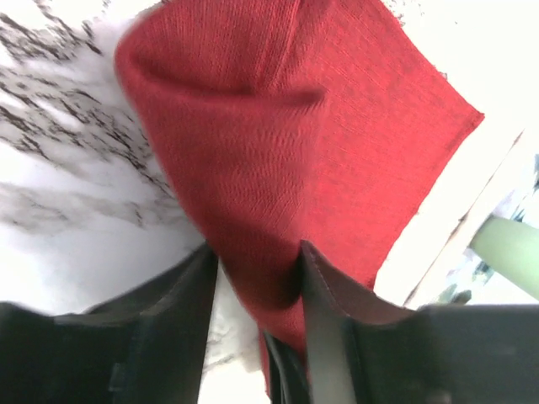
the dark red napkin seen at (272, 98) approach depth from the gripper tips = 0.028 m
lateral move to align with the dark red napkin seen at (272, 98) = Right by 0.007 m
